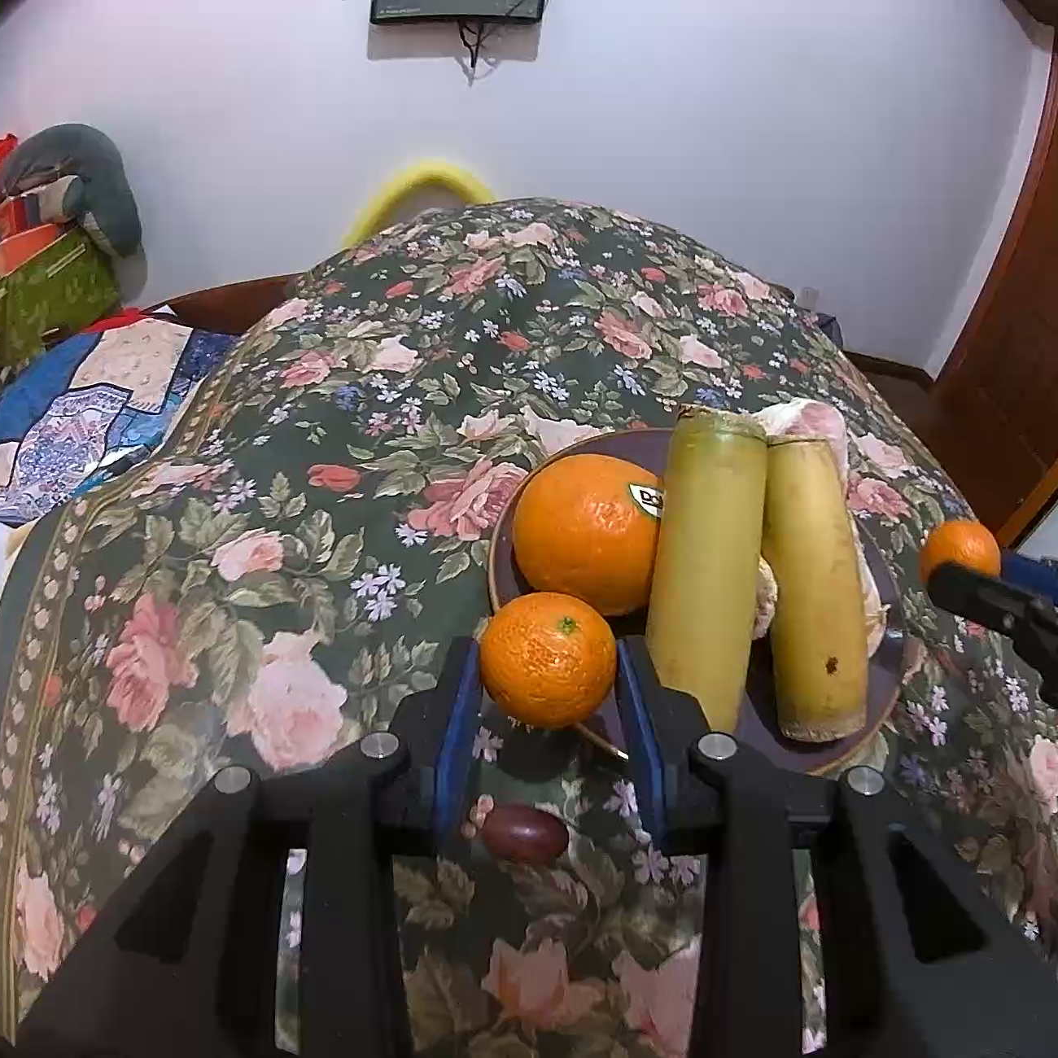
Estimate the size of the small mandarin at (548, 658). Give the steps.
Real span ≈ 3.3 cm
Edges: (548, 592), (548, 729)
Apparent span = 729 - 592 = 137 px
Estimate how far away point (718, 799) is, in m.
0.068
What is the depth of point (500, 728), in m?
0.163
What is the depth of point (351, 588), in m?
0.190
